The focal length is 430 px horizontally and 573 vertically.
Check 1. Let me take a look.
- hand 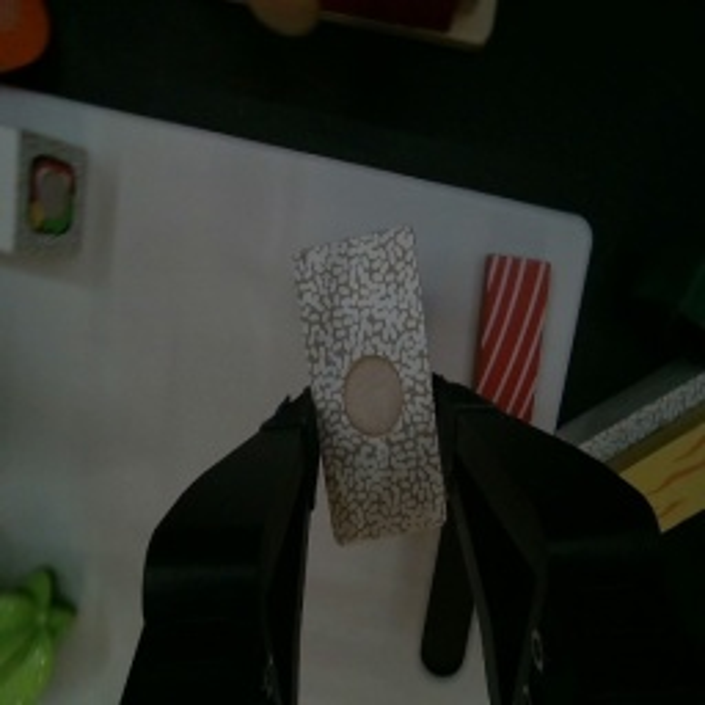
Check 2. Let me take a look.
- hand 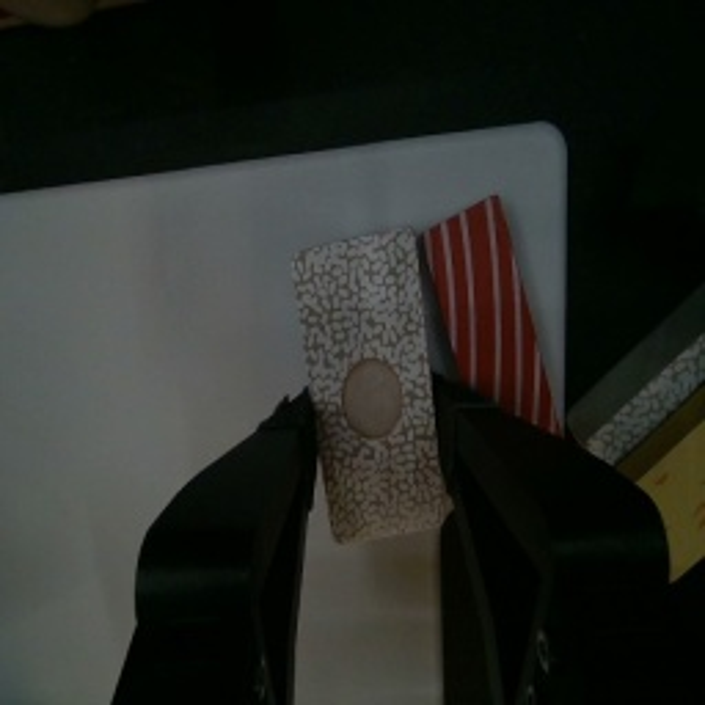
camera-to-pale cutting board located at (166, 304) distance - 16.3 cm
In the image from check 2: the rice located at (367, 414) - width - 3.4 cm
